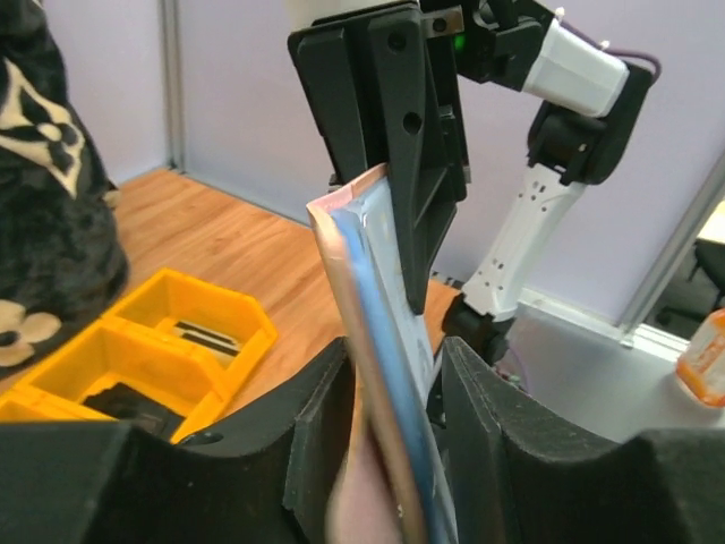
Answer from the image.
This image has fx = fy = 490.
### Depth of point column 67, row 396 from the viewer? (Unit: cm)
Around 57.4 centimeters.

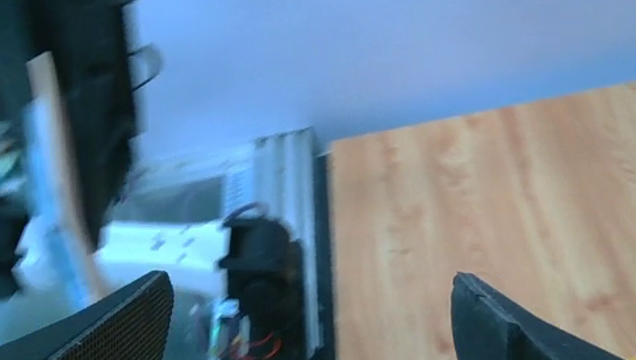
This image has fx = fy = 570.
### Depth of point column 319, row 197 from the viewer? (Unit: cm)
Around 77.5 centimeters.

